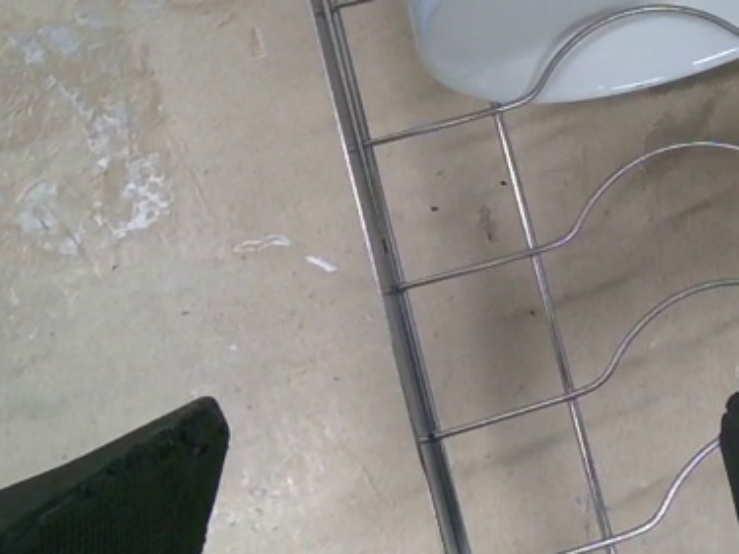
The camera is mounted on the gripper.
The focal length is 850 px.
point (540, 125) range from camera: 265 mm
Distance (point (540, 125), point (365, 381)): 97 mm
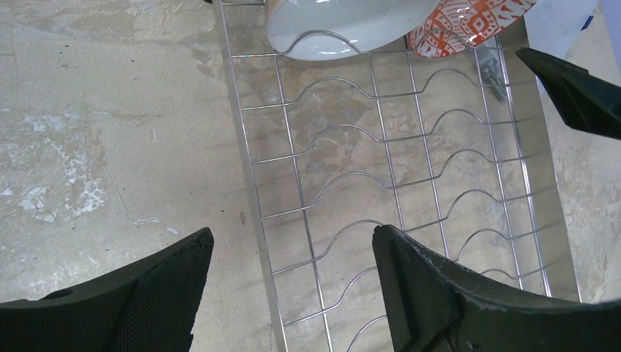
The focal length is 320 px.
point (333, 165) range from camera: 294 mm
Distance (point (333, 165), the white bowl near (343, 26)): 118 mm
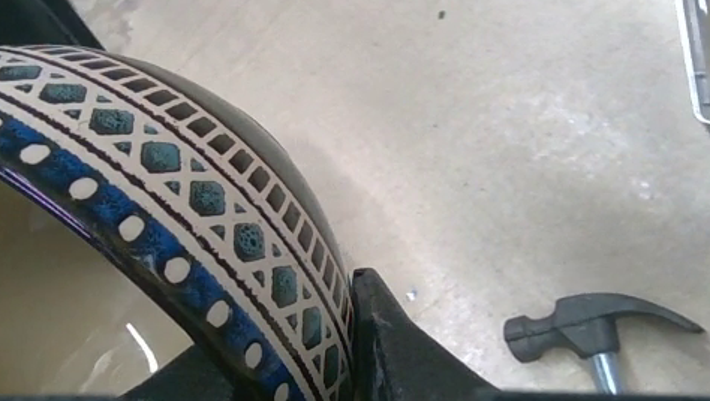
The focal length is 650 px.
the bowl near (123, 163) range from camera: 81 mm
Distance (the hammer near (589, 331), the bowl near (123, 163)): 194 mm
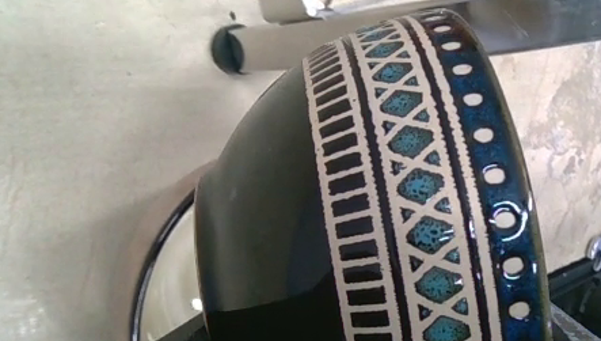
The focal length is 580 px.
the larger brown bowl near (160, 280) range from camera: 278 mm
Distance (the dark bowl near (418, 239), the larger brown bowl near (160, 280)): 207 mm
